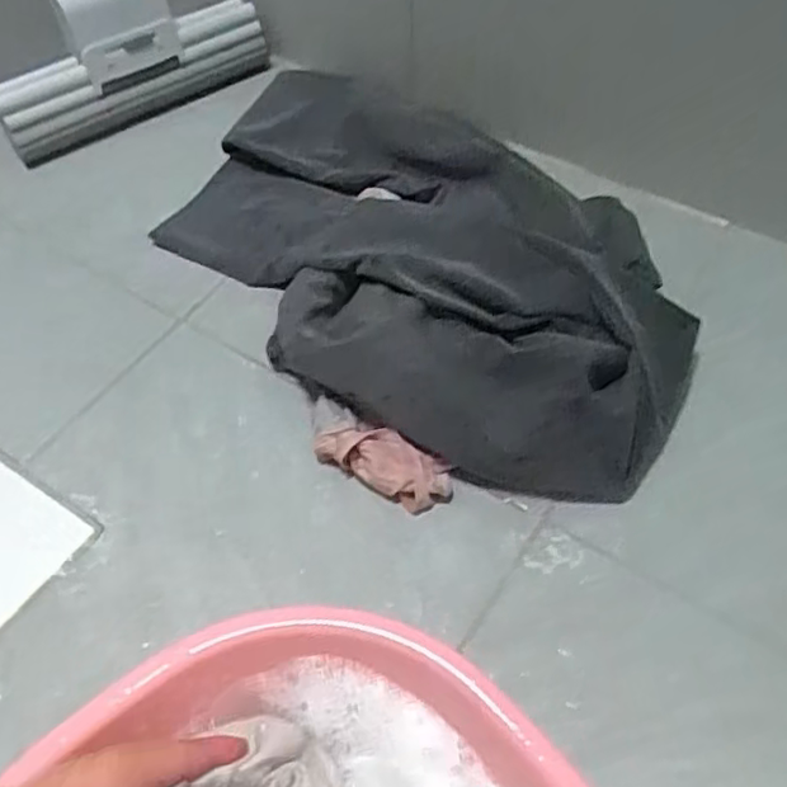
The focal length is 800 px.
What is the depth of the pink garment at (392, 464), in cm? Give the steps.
Edges: (325, 432), (447, 501)
Real span: about 11.5 cm
Span in the image = sqrt((447 - 325)^2 + (501 - 432)^2) = 140 px
Depth = focal length * real span / span in the image = 800 * 11.5 / 140 = 65.7 cm
